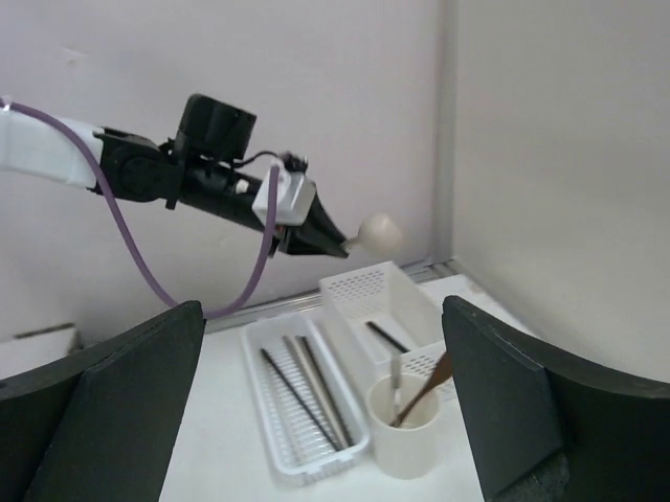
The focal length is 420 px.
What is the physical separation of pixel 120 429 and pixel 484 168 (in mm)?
699

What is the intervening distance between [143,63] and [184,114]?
10.67 inches

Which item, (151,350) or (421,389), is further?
(421,389)

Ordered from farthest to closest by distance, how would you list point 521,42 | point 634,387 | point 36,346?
point 36,346 → point 521,42 → point 634,387

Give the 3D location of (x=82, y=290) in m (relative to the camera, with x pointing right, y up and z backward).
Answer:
(-0.448, -0.064, -0.720)

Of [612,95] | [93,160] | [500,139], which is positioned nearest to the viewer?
[93,160]

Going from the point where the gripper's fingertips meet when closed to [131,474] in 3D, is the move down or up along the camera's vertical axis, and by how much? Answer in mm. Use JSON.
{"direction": "down", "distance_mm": 33}

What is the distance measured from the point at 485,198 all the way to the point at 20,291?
0.804m

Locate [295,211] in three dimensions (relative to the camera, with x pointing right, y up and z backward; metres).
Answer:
(-0.037, 0.038, -0.371)

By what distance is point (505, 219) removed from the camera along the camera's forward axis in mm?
673

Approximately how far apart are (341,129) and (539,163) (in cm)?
34.1

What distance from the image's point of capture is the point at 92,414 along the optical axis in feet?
0.268

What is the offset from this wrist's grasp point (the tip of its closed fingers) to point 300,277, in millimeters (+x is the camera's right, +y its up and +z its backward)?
(-69, -30, -711)

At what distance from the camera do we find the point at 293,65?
0.672 meters

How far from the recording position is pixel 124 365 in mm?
94

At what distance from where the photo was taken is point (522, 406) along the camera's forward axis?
8.5 centimetres

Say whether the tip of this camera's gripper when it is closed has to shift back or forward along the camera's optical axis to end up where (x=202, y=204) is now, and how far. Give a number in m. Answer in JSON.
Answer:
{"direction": "forward", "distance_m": 0.290}

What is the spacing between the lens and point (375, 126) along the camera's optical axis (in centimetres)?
77.0

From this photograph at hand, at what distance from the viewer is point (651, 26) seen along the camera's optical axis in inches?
15.35

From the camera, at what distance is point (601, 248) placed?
0.501 metres

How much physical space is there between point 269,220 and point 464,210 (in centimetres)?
51.5

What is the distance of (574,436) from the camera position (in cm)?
6.7

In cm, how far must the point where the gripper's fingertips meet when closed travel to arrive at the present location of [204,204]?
32.8

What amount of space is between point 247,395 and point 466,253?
1.629 feet

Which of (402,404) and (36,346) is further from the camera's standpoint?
(36,346)

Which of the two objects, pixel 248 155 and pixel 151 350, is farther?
pixel 248 155

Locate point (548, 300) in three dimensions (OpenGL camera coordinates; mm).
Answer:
(316, -70, -616)
